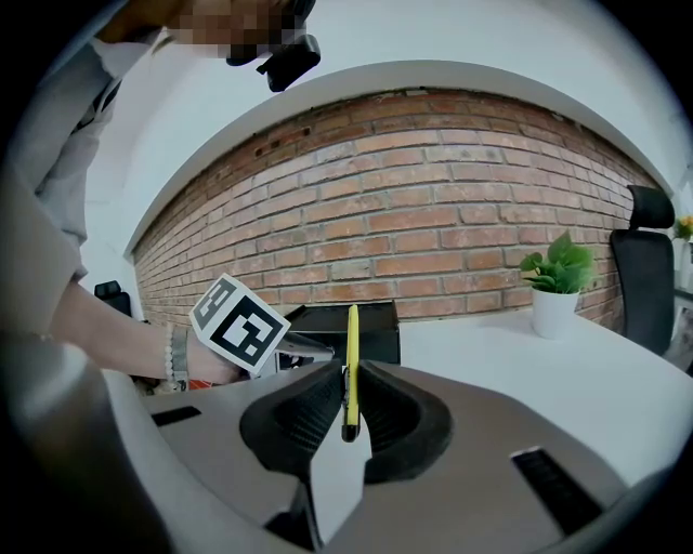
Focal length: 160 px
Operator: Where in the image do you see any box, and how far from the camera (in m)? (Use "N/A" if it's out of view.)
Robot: (373, 324), 0.30 metres
